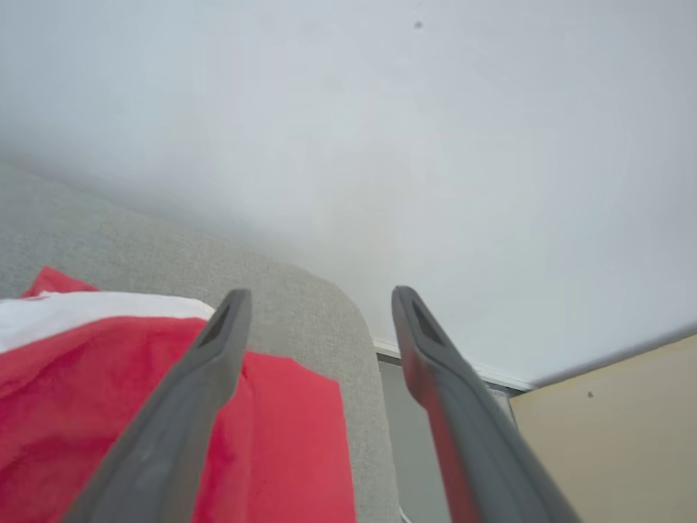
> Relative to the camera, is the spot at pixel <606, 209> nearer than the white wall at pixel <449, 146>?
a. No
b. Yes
a
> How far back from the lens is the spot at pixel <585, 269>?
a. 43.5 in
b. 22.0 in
b
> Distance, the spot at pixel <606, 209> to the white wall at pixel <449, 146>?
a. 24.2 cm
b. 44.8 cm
a
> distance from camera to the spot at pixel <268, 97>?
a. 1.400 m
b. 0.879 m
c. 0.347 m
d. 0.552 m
c
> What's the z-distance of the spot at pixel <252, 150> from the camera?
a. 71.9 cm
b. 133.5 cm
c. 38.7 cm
c
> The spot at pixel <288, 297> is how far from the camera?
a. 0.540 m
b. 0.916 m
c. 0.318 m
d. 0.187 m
c
